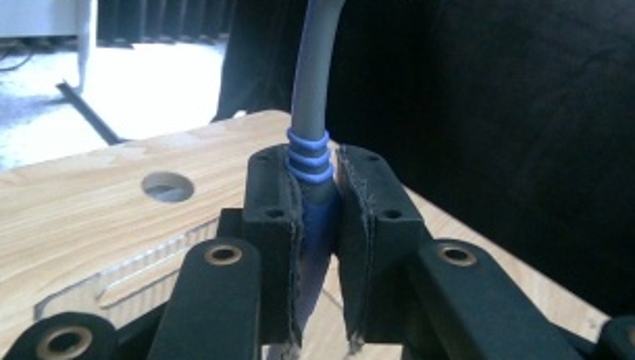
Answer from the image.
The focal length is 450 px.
From where the picture was taken, the toothbrush near (317, 78) is about 0.3ft away.
The depth of point (390, 111) is 4.7ft.
The estimated distance from the toothbrush near (317, 78) to point (519, 125) is 4.1ft.
Comparing point (546, 80) with point (205, 67), the object at greater depth is point (205, 67).
